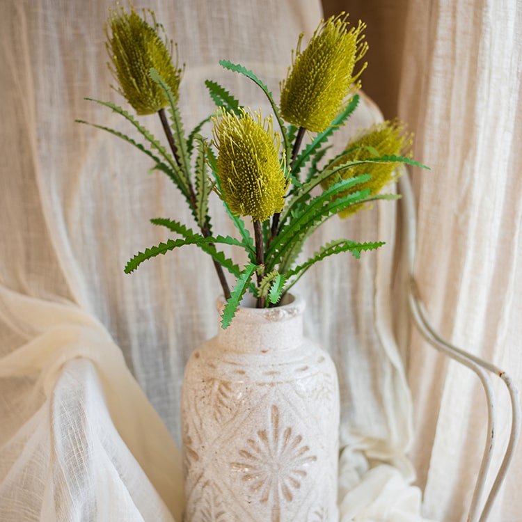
camera depth of the flower stem near (193, 199): 35.8 in.
